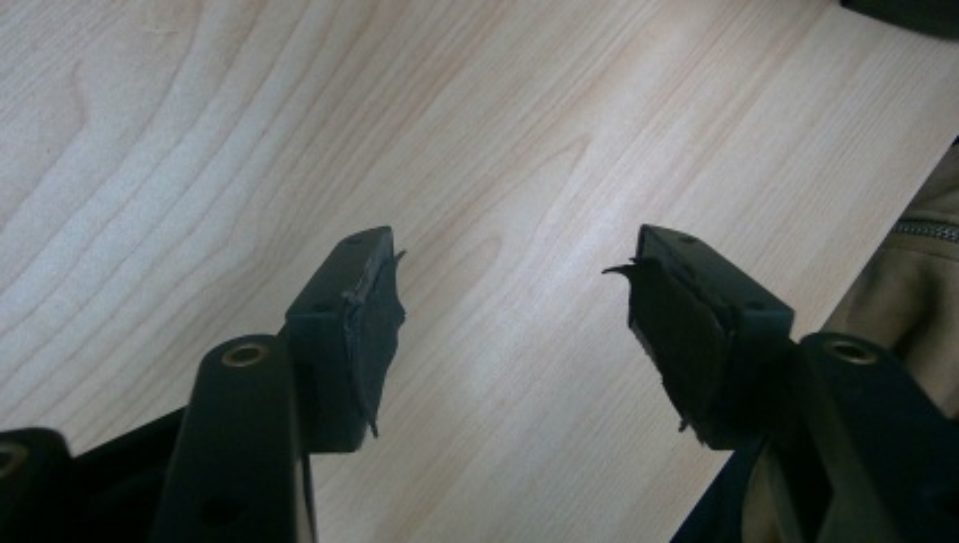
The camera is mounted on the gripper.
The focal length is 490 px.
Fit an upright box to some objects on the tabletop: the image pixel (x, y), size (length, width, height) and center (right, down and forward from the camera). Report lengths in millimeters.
black plastic object: [715, 335], [45, 12, 94], [42, 12, 132] mm

